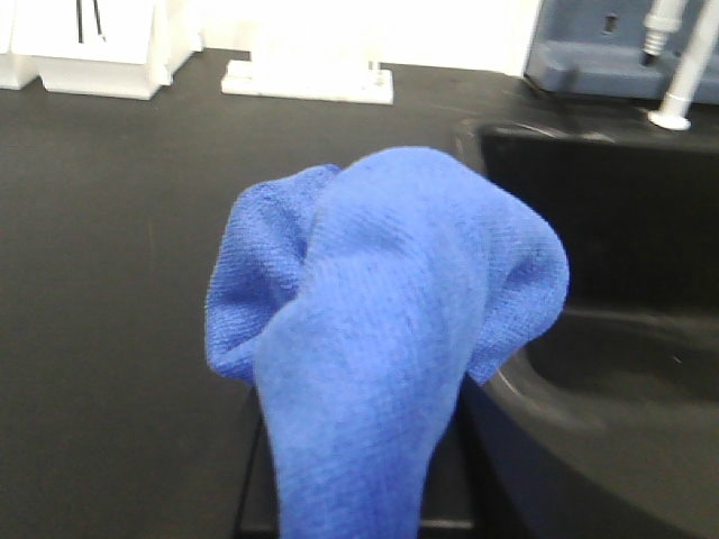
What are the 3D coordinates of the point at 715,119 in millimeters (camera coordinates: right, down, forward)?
(454, -169, 715)

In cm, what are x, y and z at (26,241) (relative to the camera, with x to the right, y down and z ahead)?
(-26.0, -0.8, 44.0)

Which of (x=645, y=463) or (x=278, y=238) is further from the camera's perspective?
(x=645, y=463)

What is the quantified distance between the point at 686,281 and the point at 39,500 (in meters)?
0.785

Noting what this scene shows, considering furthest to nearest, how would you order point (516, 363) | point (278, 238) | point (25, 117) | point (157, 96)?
point (157, 96) → point (25, 117) → point (516, 363) → point (278, 238)

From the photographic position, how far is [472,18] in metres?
0.792

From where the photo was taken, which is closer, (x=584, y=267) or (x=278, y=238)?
(x=278, y=238)

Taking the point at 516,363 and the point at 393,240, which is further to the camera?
the point at 516,363

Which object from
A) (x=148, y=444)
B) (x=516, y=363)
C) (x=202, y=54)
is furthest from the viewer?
(x=202, y=54)

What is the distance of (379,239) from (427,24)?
2.568ft

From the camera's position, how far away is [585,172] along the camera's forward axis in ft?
2.258

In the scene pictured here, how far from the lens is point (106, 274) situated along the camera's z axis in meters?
0.415

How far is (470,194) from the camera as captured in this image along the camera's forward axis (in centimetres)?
11.0

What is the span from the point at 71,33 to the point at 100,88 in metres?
0.079

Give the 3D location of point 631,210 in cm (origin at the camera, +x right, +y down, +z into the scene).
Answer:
(34.7, -5.3, 71.3)

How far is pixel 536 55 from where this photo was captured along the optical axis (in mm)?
771

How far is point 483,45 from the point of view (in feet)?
2.667

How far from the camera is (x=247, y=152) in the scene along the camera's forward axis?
58.5 centimetres

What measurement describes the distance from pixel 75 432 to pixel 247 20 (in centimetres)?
66.6

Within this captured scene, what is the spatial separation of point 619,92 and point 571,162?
0.133 metres

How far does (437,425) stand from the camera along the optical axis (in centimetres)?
8.8

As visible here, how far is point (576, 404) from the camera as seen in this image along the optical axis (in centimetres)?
34.6

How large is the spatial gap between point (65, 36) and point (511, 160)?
21.96 inches
